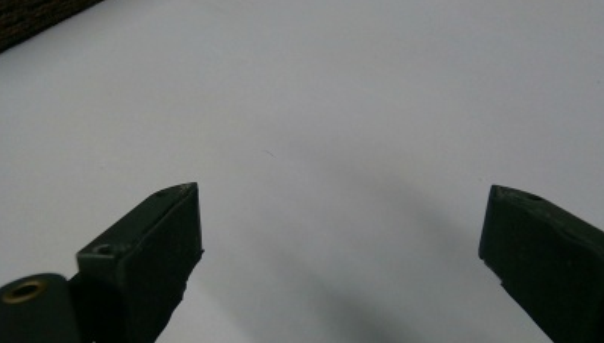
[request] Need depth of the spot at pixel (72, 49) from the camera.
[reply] 29.3 cm
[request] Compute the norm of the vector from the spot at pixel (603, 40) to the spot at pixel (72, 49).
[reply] 42.0 cm
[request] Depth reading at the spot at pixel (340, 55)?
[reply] 24.8 cm
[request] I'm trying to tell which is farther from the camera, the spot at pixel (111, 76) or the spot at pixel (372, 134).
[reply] the spot at pixel (111, 76)
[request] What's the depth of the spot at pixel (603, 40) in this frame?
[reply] 22.7 cm
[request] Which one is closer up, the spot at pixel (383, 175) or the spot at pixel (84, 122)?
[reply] the spot at pixel (383, 175)
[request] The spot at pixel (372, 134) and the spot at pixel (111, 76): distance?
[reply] 21.1 cm
